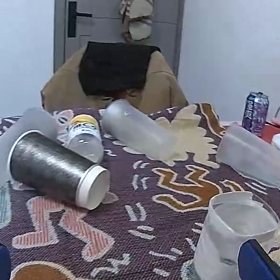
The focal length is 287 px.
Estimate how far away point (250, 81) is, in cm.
133.8
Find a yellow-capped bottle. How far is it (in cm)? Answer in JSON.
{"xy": [84, 140], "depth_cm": 49.0}
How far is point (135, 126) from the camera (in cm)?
56.6
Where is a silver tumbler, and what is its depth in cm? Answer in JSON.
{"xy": [58, 168], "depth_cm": 38.3}
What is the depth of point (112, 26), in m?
1.729
